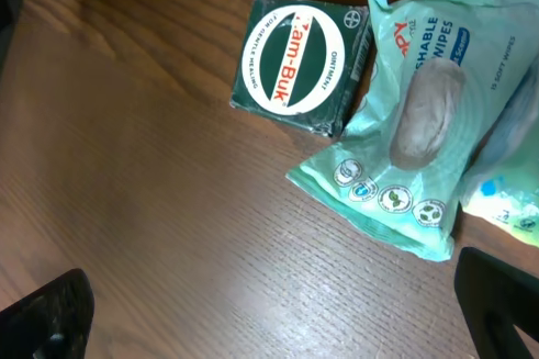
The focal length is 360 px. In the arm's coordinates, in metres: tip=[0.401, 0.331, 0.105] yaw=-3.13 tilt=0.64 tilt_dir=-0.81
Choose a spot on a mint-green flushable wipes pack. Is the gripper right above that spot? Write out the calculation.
Mint-green flushable wipes pack: pixel (430, 119)
Where the gripper would land: (356, 228)
Error right in the picture ≈ 0.039 m
Error up in the picture ≈ 0.054 m
Picture right, in the arm's axes = (cos(yaw), sin(yaw)) = (cos(-3.13), sin(-3.13)) = (-1.000, -0.012)
Picture up, in the arm's axes = (-sin(yaw), cos(yaw)) = (0.012, -1.000)
Move = error right * picture right + error up * picture up = 0.039 * (-1.000, -0.012) + 0.054 * (0.012, -1.000) = (-0.038, -0.054) m
New position = tip + move = (0.401, 0.331) + (-0.038, -0.054) = (0.363, 0.277) m
Length of the move = sqrt((-0.038)^2 + (-0.054)^2) = 0.066 m
Lined up (within 0.02 m)? 0.066 >= 0.02, so no
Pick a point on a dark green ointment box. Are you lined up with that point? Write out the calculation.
Dark green ointment box: pixel (299, 64)
Where the gripper would land: (356, 228)
Error right in the picture ≈ -0.022 m
Error up in the picture ≈ 0.086 m
Picture right, in the arm's axes = (cos(yaw), sin(yaw)) = (cos(-3.13), sin(-3.13)) = (-1.000, -0.012)
Picture up, in the arm's axes = (-sin(yaw), cos(yaw)) = (0.012, -1.000)
Move = error right * picture right + error up * picture up = -0.022 * (-1.000, -0.012) + 0.086 * (0.012, -1.000) = (0.023, -0.086) m
New position = tip + move = (0.401, 0.331) + (0.023, -0.086) = (0.424, 0.245) m
Length of the move = sqrt(0.023^2 + (-0.086)^2) = 0.089 m
Lined up (within 0.02 m)? 0.089 >= 0.02, so no
